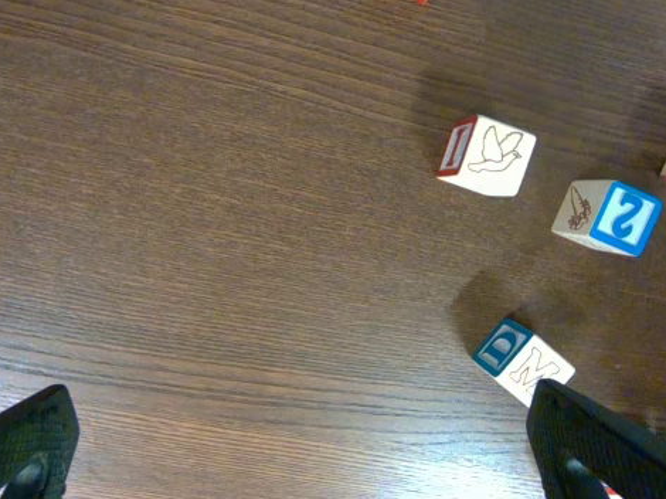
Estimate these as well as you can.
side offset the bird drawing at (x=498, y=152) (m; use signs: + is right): +0.089
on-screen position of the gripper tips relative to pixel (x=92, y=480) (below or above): above
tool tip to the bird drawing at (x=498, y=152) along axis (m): 0.138
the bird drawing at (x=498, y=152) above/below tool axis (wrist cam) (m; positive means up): +0.018
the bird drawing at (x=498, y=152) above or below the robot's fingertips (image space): above
